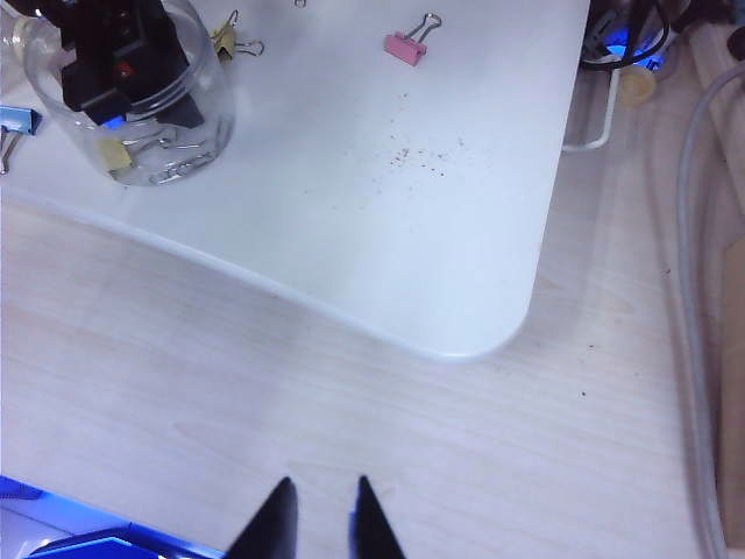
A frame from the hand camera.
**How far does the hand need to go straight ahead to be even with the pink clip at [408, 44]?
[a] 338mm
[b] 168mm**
a

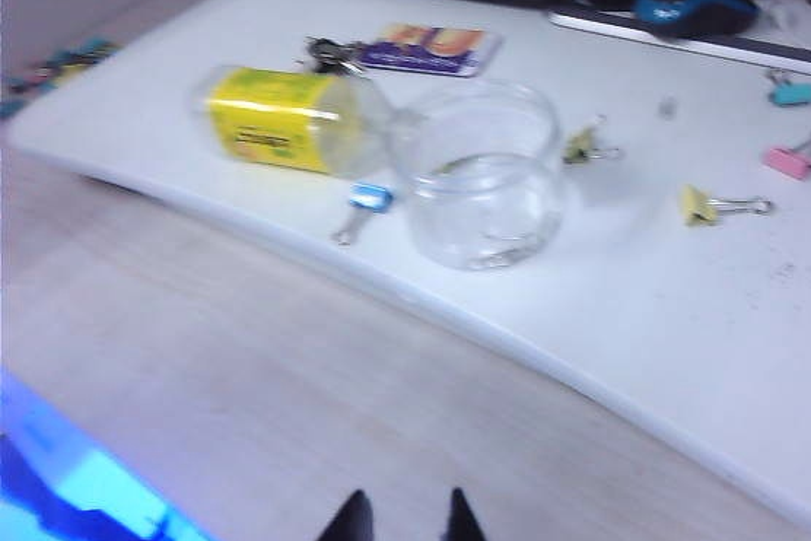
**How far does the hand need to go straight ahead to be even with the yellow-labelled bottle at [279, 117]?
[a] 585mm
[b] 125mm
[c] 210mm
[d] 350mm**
d

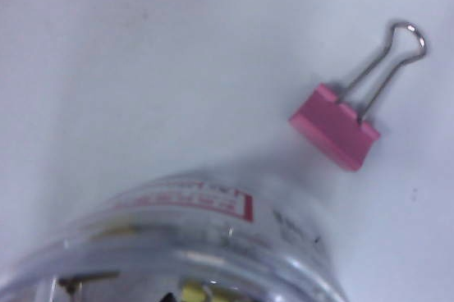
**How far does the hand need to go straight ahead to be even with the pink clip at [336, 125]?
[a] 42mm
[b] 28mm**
a

